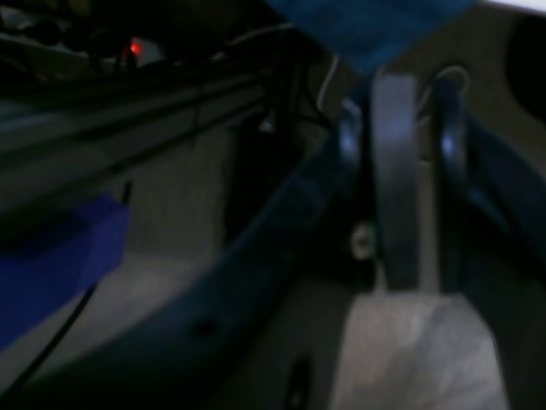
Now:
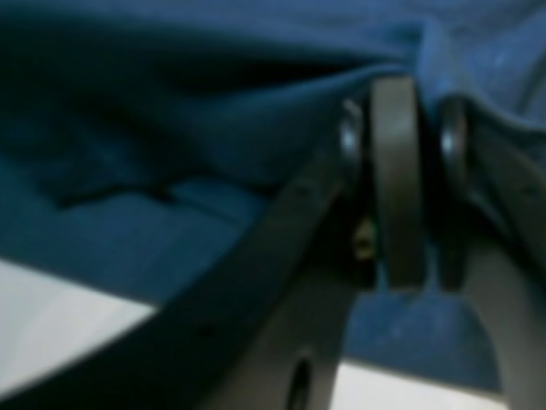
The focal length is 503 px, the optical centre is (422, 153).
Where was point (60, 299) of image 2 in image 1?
out of view
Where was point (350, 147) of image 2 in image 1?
on the gripper
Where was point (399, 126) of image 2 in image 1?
moved
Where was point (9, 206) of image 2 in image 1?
out of view
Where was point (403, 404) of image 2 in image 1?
out of view
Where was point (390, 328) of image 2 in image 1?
out of view
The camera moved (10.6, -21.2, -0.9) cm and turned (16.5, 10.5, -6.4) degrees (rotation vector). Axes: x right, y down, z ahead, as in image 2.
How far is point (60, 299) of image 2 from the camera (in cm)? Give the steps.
In image 1: out of view, so can't triangulate
Depth by eye ≈ 15.8 cm
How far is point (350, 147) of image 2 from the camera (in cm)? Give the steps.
In image 1: it moves with the camera, so can't triangulate
Depth by eye ≈ 9.3 cm
